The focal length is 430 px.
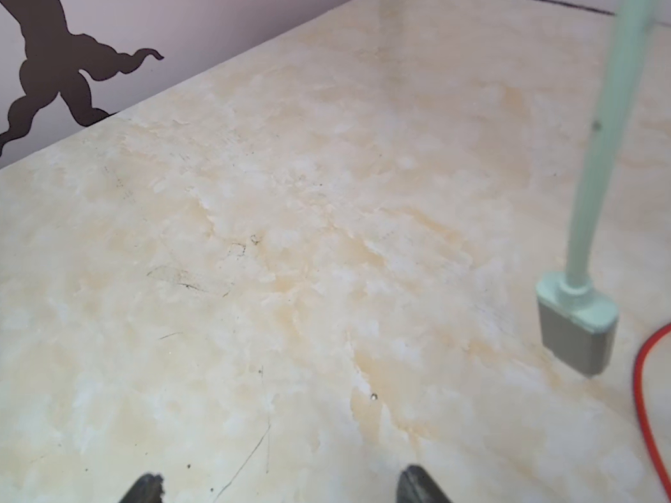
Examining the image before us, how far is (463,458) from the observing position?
0.21 meters

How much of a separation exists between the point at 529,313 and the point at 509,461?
0.08m

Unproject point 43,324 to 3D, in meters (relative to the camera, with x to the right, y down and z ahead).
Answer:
(-0.208, 0.049, 0.282)

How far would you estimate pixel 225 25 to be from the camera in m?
0.58

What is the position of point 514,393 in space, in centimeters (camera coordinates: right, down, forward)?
(8.9, 6.8, 23.5)

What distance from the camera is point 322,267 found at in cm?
29.9

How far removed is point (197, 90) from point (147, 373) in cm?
34.9

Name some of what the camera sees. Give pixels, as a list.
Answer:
- plug [576, 327]

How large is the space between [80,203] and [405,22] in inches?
16.99

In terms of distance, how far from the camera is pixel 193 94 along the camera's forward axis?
486 millimetres

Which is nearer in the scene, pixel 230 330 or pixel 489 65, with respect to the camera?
pixel 230 330

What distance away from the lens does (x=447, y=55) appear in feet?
1.58

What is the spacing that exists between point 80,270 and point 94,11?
333 mm

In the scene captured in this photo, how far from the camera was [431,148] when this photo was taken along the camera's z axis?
0.38m

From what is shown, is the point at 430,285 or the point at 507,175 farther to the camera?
the point at 507,175

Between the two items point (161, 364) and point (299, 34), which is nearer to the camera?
point (161, 364)

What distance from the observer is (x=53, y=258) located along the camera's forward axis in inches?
12.79

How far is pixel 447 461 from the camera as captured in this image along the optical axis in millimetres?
215
